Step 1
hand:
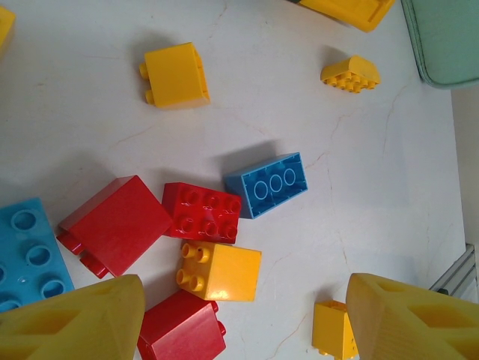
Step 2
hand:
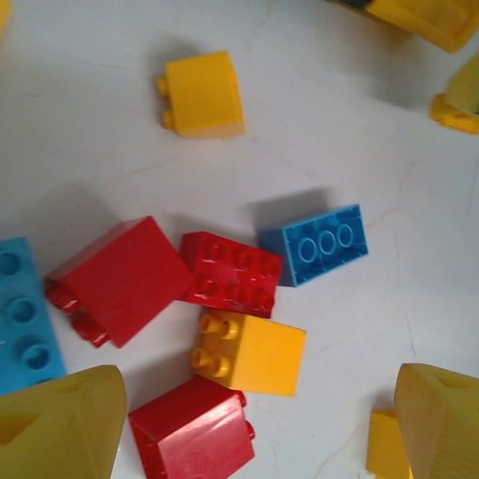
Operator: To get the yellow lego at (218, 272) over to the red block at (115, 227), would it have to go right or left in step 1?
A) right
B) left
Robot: B) left
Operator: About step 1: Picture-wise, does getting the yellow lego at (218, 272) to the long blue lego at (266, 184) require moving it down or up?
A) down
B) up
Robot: B) up
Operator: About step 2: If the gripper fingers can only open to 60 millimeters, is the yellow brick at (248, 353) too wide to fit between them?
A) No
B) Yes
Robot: A) No
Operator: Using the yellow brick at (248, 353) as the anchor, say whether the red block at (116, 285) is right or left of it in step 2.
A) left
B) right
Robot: A) left
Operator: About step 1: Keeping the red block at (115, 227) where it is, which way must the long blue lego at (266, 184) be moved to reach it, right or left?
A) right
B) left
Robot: B) left
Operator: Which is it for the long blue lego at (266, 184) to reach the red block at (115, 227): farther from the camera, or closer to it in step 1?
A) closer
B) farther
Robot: A) closer
